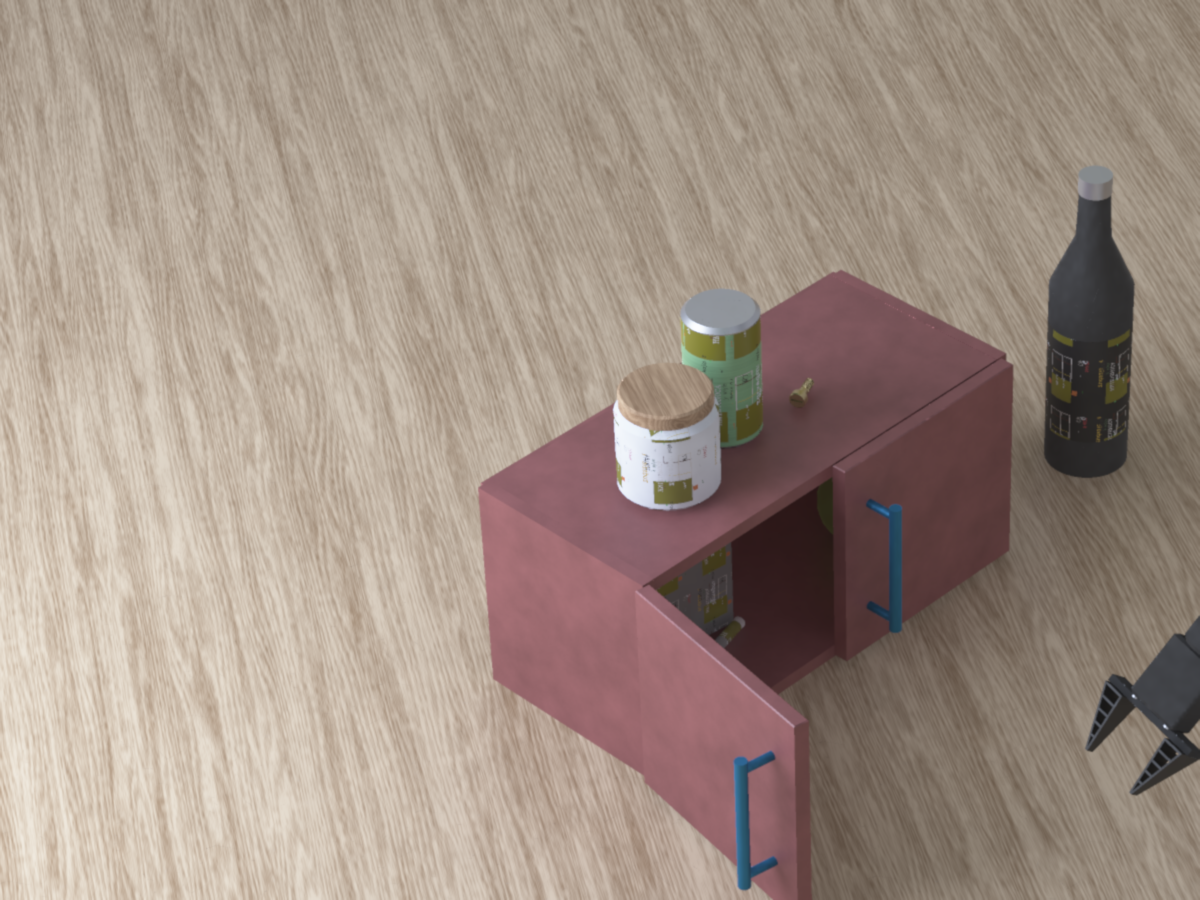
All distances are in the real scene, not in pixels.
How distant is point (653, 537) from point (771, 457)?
0.471ft

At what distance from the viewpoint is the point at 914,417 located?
3.212 metres

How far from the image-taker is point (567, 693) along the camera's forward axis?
126.00 inches

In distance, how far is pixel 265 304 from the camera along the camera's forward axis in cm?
376.4

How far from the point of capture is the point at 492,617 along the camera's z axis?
10.614 ft

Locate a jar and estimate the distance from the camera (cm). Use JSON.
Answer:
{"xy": [667, 437], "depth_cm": 307.3}

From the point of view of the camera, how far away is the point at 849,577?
322.3cm

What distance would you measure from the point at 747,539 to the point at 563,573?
1.065 ft

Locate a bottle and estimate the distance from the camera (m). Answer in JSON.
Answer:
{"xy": [1089, 342], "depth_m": 3.386}

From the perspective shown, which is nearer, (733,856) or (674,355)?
(733,856)

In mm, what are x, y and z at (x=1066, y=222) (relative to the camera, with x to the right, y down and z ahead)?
(466, -227, 3818)

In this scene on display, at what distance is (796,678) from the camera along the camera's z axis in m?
3.256

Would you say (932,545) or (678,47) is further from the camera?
(678,47)

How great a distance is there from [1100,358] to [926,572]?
0.264 m

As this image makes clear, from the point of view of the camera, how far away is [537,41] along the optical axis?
415.6cm

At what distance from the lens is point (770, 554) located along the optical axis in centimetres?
338.3

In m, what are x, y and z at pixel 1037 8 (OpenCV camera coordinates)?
(0.477, -0.481, 4.166)

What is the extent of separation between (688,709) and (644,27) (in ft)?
4.315

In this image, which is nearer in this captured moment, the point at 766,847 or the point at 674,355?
the point at 766,847
